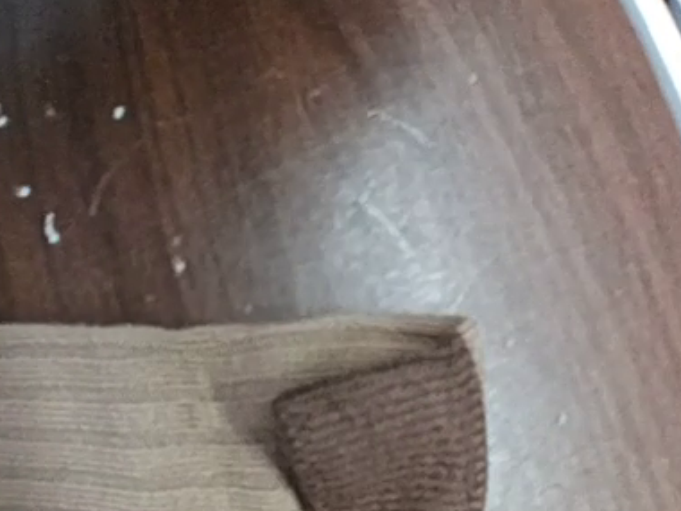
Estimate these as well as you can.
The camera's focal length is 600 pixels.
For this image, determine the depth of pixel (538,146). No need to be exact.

Pixel (538,146) sits 0.12 meters from the camera.

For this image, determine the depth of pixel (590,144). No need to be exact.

Pixel (590,144) sits 0.12 meters from the camera.

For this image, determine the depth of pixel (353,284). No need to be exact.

Pixel (353,284) sits 0.10 meters from the camera.

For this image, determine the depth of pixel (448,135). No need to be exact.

Pixel (448,135) sits 0.11 meters from the camera.

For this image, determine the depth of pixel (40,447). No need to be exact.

Pixel (40,447) sits 0.09 meters from the camera.

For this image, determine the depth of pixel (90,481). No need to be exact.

Pixel (90,481) sits 0.09 meters from the camera.

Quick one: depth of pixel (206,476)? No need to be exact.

The range from the camera to pixel (206,476) is 0.09 meters.

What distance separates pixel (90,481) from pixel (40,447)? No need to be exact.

As the crow flies, pixel (90,481) to pixel (40,447) is 0.01 meters.

